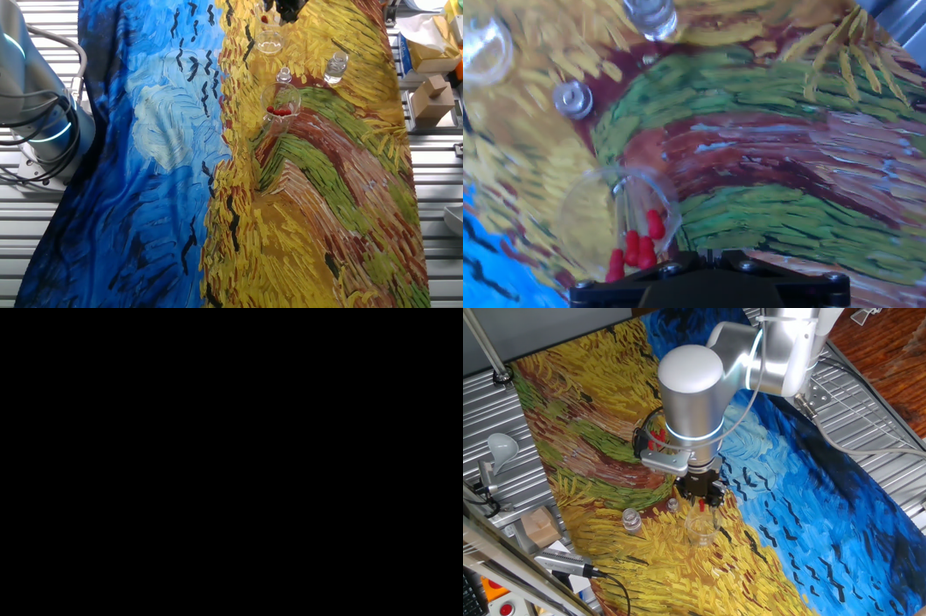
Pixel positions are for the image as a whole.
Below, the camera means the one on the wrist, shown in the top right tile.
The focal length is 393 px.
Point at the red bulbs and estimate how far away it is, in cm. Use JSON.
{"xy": [646, 255], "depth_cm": 29.4}
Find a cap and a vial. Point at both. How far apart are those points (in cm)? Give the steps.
Cap: pixel (573, 98), depth ≈ 40.1 cm
Vial: pixel (650, 14), depth ≈ 34.0 cm
Difference in the image plane ≈ 10.9 cm
Depth difference = 40.1 - 34.0 = 6.1 cm
Distance = sqrt(difference in the image plane^2 + depth difference^2) = sqrt(10.9^2 + 6.1^2) = 12.5 cm
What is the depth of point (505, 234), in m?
0.402
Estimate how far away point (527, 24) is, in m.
0.404
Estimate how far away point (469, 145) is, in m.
0.403
